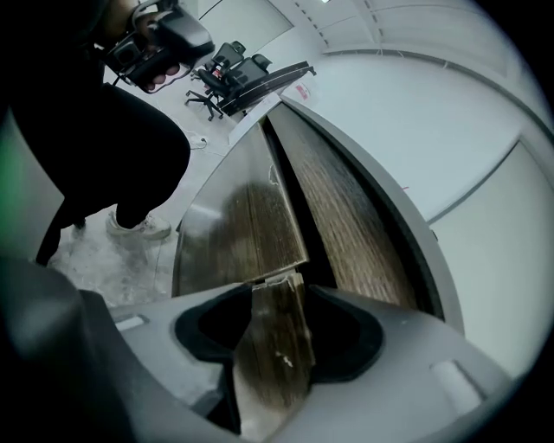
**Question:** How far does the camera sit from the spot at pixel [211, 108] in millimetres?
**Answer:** 1392

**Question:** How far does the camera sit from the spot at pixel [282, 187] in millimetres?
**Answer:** 171

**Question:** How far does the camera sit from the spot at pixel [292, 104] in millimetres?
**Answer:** 211

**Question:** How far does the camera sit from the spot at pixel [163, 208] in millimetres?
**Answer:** 619

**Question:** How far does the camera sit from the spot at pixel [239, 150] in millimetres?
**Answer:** 331

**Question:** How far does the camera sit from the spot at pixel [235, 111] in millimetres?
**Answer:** 2080

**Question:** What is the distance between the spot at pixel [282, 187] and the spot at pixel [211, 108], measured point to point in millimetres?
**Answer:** 2168

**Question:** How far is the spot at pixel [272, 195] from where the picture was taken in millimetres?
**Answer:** 176

